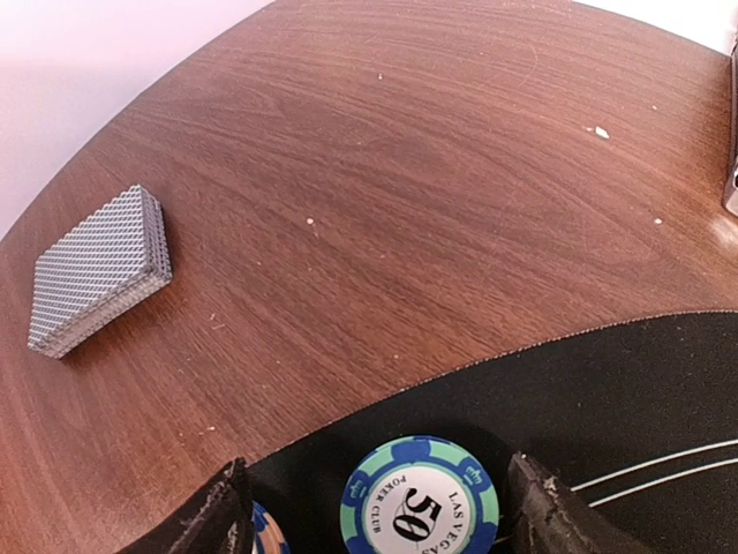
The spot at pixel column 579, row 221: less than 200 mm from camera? Yep
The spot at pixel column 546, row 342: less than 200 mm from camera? Yep
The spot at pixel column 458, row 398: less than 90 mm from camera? Nope
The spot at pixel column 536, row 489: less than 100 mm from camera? Yep
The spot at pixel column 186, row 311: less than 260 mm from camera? Yep
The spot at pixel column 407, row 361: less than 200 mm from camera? Yep
